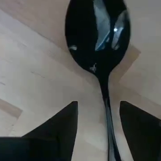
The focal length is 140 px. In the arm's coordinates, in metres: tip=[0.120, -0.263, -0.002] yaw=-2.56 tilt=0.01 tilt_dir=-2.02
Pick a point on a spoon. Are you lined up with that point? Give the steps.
Spoon: pixel (98, 40)
Where the gripper would land: (97, 102)
Offset right in the picture ≈ -0.001 m
Offset up in the picture ≈ 0.047 m
Picture right, in the arm's axes = (cos(yaw), sin(yaw)) = (cos(-2.56), sin(-2.56)) = (-0.836, -0.549)
Picture up, in the arm's axes = (-sin(yaw), cos(yaw)) = (0.549, -0.836)
Move = offset right * picture right + offset up * picture up = -0.001 * (-0.836, -0.549) + 0.047 * (0.549, -0.836) = (0.027, -0.039) m
New position = tip + move = (0.120, -0.263) + (0.027, -0.039) = (0.147, -0.302) m
Length of the move = sqrt(0.027^2 + (-0.039)^2) = 0.047 m
Lined up (within 0.02 m)? 0.047 >= 0.02, so no
